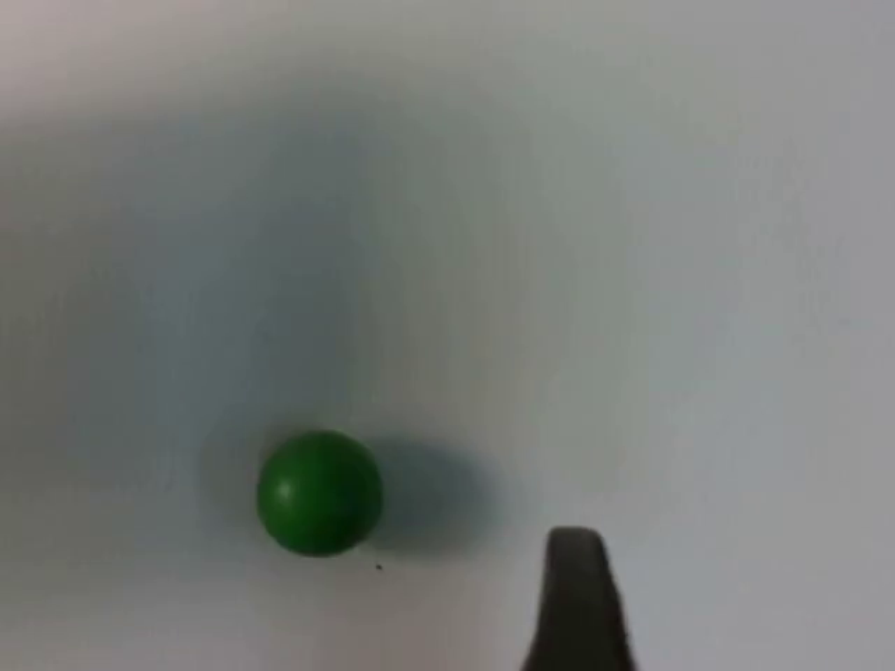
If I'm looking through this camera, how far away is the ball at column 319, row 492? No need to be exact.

28 centimeters

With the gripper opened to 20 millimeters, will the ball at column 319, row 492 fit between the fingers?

no

